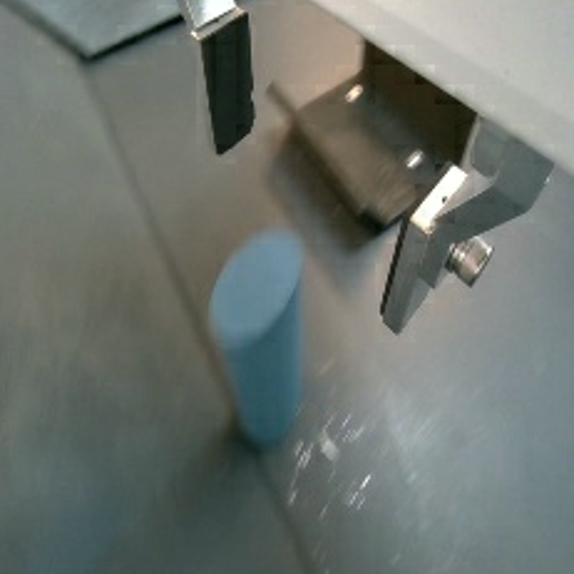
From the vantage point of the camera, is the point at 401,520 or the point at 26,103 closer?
the point at 401,520

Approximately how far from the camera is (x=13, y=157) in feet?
0.780

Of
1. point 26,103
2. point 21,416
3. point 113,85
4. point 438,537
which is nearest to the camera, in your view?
point 21,416

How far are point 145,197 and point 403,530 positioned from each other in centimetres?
25.5

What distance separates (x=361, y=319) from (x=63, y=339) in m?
0.173

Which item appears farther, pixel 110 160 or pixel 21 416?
pixel 110 160

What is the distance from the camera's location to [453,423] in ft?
0.744

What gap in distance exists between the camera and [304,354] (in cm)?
24.9

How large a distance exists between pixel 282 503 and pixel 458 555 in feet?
0.306

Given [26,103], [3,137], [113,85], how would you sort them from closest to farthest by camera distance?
[3,137] < [26,103] < [113,85]

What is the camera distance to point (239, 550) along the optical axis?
0.174 m

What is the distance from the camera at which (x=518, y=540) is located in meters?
0.200

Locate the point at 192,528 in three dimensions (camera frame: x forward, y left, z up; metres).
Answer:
(0.166, 0.041, -0.078)

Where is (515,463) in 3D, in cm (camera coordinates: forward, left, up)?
(21.6, -12.8, -7.4)

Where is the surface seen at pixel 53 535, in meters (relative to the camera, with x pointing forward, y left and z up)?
(0.134, 0.081, -0.065)

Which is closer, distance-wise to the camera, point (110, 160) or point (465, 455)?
point (465, 455)

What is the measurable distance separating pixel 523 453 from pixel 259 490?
149mm

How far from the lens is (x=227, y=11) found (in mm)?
128

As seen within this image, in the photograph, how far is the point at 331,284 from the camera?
270 millimetres

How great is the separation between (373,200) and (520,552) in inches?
7.37

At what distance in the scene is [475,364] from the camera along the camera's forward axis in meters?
0.242

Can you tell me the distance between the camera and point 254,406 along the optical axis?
184 millimetres

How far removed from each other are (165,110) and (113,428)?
0.253 meters
